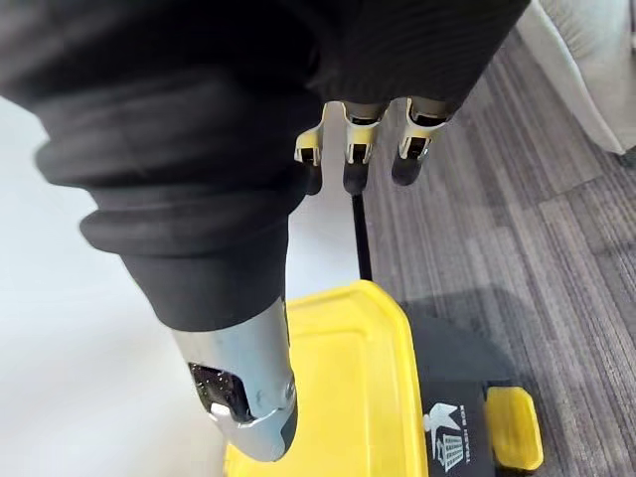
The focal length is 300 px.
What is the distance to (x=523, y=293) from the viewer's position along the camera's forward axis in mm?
567

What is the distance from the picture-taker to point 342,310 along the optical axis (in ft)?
1.07

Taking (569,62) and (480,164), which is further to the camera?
(480,164)

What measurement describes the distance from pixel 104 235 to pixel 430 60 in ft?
0.24

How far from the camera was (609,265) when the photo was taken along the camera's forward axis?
18.90 inches

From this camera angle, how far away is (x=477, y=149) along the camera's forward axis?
0.71m

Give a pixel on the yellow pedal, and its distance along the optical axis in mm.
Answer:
(518, 426), 471 mm

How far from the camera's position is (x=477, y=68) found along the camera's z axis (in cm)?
7.2

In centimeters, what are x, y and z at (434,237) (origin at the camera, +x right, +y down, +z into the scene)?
(30.9, -3.2, 74.7)

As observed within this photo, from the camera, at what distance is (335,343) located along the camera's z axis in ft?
1.05

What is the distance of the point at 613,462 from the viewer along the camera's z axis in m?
0.41

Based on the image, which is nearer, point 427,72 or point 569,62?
point 427,72

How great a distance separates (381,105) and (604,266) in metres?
0.58

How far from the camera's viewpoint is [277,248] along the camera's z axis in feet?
0.20

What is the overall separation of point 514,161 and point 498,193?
72mm

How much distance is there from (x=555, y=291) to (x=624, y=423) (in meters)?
0.21

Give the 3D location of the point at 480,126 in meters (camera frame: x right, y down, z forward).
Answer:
(0.409, -0.295, 0.723)

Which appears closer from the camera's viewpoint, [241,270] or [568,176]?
[241,270]
